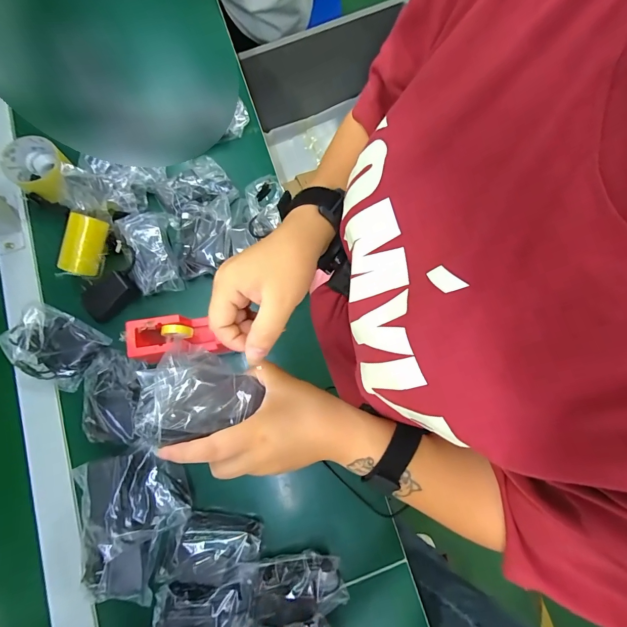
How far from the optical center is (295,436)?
10.52 inches

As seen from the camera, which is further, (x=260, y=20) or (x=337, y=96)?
(x=337, y=96)

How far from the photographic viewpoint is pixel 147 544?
1.458ft

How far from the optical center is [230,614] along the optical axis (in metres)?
0.43

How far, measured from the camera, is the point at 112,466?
1.435 feet

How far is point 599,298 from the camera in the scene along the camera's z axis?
0.14 meters

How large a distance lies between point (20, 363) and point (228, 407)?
366 millimetres

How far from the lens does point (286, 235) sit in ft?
0.87

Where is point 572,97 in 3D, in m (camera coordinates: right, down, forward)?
(0.102, -0.085, 0.137)

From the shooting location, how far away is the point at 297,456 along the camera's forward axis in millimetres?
276

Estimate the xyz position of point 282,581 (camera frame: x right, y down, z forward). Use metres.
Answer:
(-0.037, 0.328, 0.426)

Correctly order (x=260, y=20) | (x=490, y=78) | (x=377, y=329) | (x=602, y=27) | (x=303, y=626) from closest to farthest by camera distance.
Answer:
1. (x=602, y=27)
2. (x=490, y=78)
3. (x=377, y=329)
4. (x=303, y=626)
5. (x=260, y=20)

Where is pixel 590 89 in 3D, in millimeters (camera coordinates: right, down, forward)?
(106, -85, 133)

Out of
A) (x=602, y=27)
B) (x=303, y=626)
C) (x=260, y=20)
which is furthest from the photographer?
(x=260, y=20)

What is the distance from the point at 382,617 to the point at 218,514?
1.001 feet

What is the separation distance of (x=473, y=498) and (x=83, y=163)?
0.66m

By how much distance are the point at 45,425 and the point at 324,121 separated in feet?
3.35

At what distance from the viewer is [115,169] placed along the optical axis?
0.55 m

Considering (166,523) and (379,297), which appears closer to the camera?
(379,297)

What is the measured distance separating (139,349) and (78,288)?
15.6 centimetres

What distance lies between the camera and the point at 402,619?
522 mm

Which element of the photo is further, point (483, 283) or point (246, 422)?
point (246, 422)

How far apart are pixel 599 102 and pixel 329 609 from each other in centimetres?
55.7
